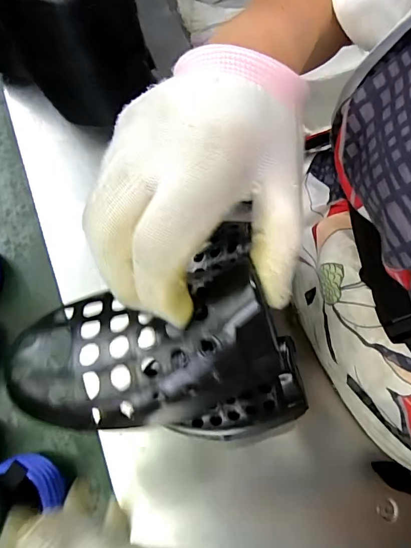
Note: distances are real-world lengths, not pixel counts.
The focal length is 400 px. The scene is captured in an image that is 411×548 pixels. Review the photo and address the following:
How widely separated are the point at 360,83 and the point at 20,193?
1.259ft

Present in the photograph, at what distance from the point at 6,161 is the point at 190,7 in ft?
1.48

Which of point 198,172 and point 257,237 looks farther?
point 257,237

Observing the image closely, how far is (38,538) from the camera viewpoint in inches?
6.06

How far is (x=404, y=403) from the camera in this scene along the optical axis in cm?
27.9

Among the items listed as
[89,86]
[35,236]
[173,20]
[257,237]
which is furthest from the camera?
[173,20]

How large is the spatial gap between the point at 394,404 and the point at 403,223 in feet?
0.53

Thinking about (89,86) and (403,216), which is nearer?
(403,216)

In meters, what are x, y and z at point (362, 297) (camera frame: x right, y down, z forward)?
(0.115, 0.016, 0.284)

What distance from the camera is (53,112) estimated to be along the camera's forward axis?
1.578 feet

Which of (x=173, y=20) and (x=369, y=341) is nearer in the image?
(x=369, y=341)

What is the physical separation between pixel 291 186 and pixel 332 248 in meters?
0.14

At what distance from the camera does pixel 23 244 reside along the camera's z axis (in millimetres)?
452

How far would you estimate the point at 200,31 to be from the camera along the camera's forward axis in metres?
0.68

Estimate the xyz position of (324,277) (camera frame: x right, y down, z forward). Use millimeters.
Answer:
(95, 2, 313)

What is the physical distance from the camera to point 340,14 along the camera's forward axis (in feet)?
0.84

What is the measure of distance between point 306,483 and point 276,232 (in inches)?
10.96

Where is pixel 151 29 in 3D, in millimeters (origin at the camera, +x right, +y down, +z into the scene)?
(-69, -319, 513)

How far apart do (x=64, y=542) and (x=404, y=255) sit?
187mm

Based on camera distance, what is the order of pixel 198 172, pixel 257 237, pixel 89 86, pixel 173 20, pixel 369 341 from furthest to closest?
pixel 173 20 > pixel 89 86 > pixel 369 341 > pixel 257 237 > pixel 198 172

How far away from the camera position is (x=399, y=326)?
0.857 ft

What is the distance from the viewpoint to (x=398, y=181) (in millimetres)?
182

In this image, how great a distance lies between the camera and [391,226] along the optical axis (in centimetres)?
19.4
